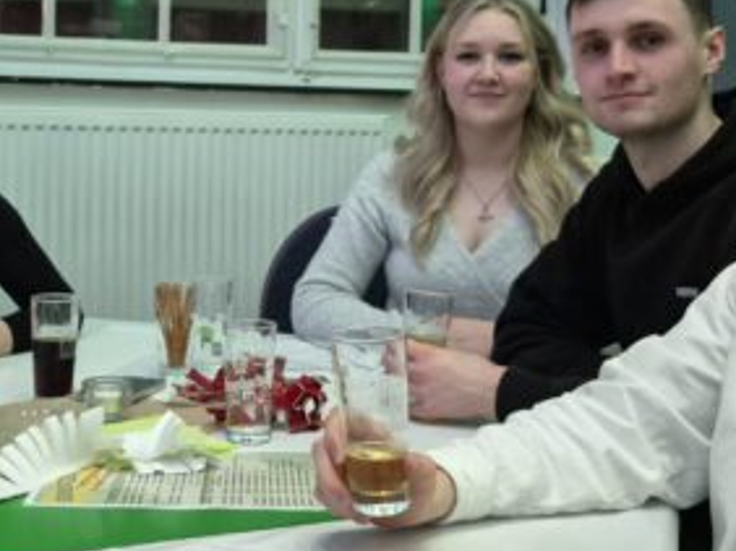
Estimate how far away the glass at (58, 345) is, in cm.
146.7
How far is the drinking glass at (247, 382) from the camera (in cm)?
126.5
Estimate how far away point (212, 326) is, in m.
1.605
